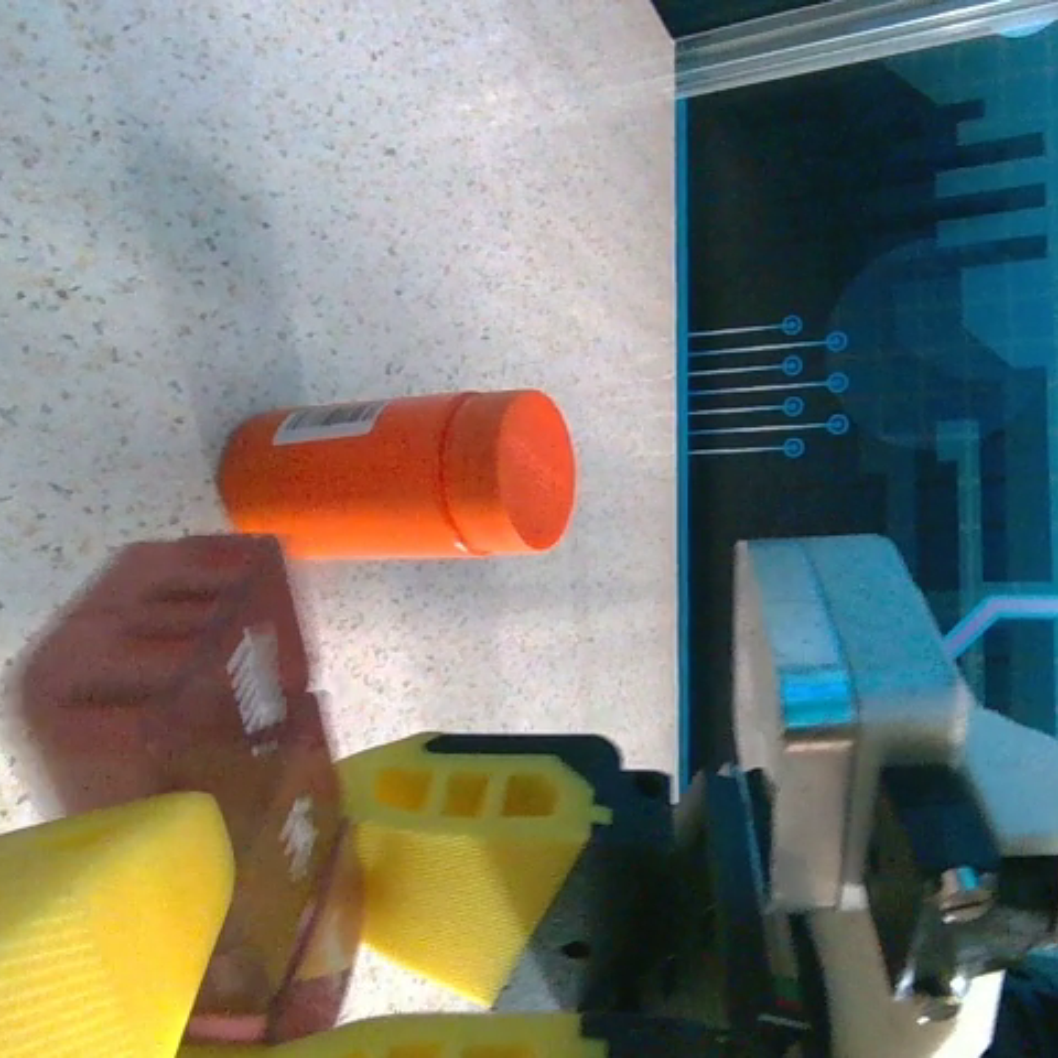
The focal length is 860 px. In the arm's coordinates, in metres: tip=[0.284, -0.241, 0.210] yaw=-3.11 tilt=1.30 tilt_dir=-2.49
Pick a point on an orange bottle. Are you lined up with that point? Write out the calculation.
Orange bottle: pixel (400, 474)
Spot straight below the gripper: (260, 806)
Error right in the picture ≈ 0.122 m
Error up in the picture ≈ 0.068 m
Picture right, in the arm's axes = (cos(yaw), sin(yaw)) = (cos(-3.11), sin(-3.11)) = (-1.000, -0.032)
Picture up, in the arm's axes = (-sin(yaw), cos(yaw)) = (0.032, -1.000)
Move = error right × picture right + error up × picture up = 0.122 × (-1.000, -0.032) + 0.068 × (0.032, -1.000) = (-0.120, -0.072) m
New position = tip + move = (0.284, -0.241) + (-0.120, -0.072) = (0.164, -0.313) m
Length of the move = √((-0.120)² + (-0.072)²) = 0.140 m
Lined up (within 0.02 m)? 0.140 ≥ 0.02, so no
